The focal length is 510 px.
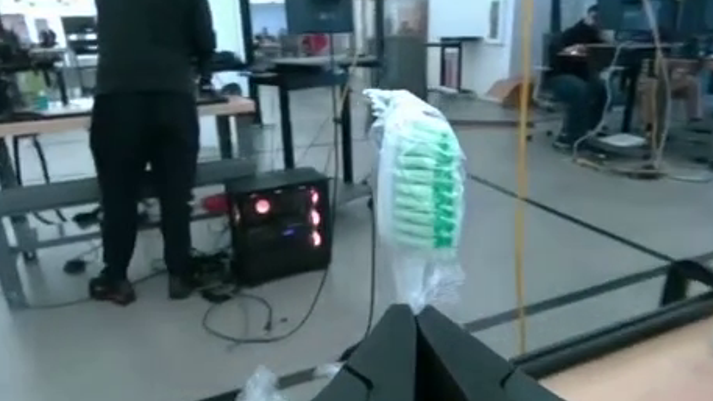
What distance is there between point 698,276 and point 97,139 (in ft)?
6.907

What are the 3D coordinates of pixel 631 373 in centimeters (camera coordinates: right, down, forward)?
(25.8, 16.2, 45.8)

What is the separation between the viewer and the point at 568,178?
3850mm

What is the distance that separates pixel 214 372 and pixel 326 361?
407 millimetres

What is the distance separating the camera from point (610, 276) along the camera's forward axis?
2.382m

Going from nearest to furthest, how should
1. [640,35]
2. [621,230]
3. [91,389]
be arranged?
1. [91,389]
2. [621,230]
3. [640,35]

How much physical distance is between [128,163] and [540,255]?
2.026 m

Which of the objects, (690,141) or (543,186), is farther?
(690,141)

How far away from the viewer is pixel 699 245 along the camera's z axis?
8.741 ft

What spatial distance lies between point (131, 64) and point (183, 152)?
386 mm

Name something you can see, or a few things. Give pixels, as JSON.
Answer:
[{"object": "green-bristled toothbrush", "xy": [417, 183]}]

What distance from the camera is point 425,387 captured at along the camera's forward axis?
0.087 m

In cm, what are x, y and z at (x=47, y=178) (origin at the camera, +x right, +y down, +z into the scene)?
(-159.7, -11.1, 263.0)

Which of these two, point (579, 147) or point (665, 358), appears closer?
point (665, 358)

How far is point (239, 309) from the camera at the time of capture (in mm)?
2206

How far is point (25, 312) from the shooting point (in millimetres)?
2248

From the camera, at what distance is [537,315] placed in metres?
2.093

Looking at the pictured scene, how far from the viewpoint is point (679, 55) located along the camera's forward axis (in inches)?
158.27
